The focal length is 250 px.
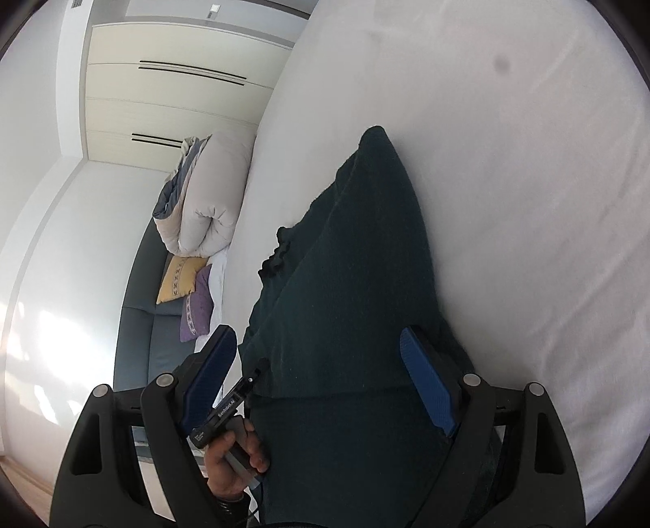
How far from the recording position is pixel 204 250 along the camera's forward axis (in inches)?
54.85

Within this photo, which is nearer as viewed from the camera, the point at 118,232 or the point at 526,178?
the point at 526,178

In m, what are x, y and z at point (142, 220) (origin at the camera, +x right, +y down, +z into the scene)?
(-1.687, -0.414, 1.981)

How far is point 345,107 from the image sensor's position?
24.5 cm

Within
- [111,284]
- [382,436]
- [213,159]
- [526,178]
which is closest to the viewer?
[526,178]

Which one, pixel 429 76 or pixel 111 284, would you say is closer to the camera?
pixel 429 76

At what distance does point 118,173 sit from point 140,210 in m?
0.670

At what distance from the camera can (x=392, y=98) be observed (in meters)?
0.168

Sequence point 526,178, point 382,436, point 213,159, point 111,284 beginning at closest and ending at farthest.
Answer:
point 526,178
point 382,436
point 213,159
point 111,284

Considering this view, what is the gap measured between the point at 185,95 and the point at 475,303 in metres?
2.553

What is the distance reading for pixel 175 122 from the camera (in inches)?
74.29

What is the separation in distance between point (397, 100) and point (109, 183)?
2.998m

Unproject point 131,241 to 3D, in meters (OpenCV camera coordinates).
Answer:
(-1.700, -0.208, 1.837)

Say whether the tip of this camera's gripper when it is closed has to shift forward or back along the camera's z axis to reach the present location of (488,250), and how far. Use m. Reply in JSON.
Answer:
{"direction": "back", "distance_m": 0.033}

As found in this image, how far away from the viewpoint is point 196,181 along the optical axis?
1080mm

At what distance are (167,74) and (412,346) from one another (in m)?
2.563

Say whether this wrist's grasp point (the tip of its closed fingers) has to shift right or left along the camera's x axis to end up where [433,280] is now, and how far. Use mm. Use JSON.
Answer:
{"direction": "right", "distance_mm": 59}

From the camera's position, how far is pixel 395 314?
0.140m

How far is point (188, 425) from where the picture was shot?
0.057 m

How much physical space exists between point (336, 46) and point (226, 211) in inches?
35.48

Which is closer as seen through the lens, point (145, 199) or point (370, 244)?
point (370, 244)

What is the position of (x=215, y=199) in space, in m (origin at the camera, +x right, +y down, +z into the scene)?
(-0.468, -0.293, 1.057)

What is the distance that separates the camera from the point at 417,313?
0.127 m

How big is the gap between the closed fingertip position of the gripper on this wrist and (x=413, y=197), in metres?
0.096

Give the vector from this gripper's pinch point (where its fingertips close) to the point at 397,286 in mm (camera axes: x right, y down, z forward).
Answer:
(45, -24, 13)

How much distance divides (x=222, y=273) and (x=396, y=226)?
1.272 metres

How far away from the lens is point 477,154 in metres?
0.102
